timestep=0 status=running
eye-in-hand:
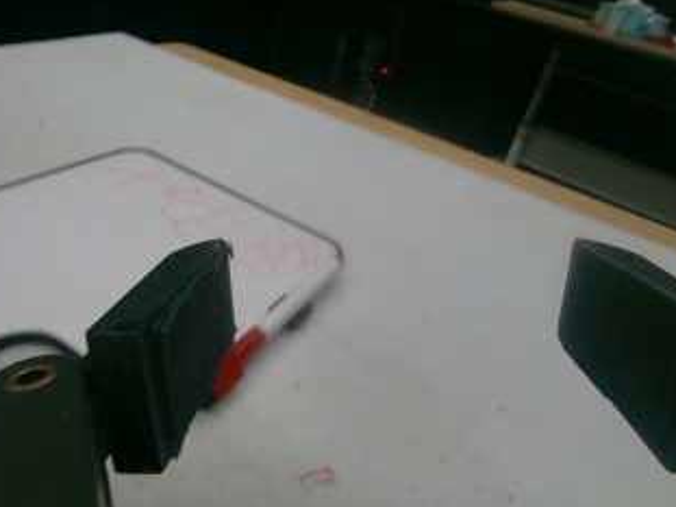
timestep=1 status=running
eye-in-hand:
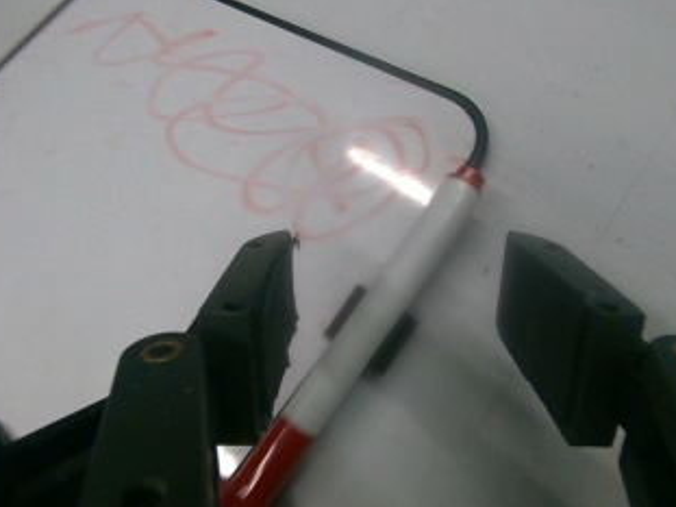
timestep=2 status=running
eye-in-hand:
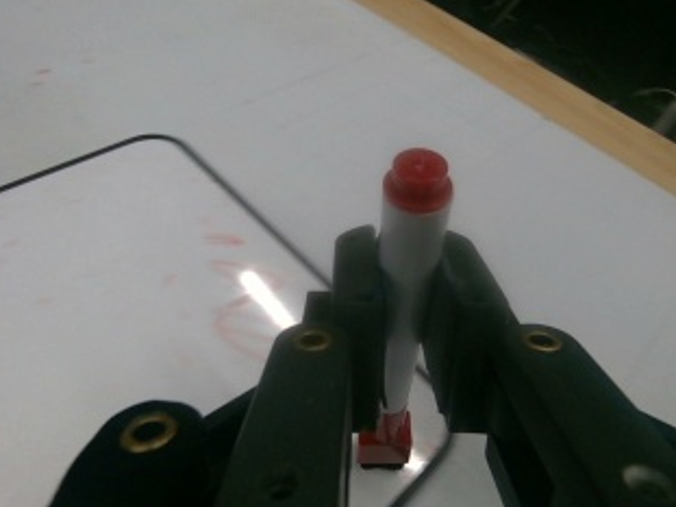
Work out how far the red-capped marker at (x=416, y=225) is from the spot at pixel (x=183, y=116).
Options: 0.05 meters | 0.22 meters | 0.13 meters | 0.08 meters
0.22 meters
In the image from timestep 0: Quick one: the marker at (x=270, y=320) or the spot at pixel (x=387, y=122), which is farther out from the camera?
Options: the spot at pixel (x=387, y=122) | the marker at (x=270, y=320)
the spot at pixel (x=387, y=122)
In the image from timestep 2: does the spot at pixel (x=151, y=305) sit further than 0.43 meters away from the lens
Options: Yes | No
No
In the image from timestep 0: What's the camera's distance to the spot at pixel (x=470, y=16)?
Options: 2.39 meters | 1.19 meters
1.19 meters
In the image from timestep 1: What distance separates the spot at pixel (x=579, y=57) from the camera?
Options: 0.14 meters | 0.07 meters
0.14 meters
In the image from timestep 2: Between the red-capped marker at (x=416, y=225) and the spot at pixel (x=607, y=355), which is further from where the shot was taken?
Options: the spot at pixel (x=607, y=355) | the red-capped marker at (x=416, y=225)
the spot at pixel (x=607, y=355)
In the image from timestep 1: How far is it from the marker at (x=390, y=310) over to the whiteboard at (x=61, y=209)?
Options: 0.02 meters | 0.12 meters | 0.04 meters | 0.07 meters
0.12 meters
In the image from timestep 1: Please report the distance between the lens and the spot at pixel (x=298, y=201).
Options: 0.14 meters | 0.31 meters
0.14 meters
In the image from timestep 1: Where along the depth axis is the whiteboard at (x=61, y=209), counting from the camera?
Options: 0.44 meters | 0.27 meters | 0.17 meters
0.17 meters
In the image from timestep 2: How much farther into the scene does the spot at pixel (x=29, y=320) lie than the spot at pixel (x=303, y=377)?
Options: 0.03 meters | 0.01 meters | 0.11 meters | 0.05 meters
0.11 meters
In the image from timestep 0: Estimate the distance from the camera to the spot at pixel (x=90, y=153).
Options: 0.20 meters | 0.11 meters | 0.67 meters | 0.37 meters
0.37 meters
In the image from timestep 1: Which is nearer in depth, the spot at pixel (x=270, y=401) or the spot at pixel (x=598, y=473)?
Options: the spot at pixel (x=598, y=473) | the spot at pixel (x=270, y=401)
the spot at pixel (x=270, y=401)
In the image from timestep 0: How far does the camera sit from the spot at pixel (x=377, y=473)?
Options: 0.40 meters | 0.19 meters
0.19 meters
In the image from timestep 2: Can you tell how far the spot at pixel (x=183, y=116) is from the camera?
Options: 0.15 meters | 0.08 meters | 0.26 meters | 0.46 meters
0.26 meters
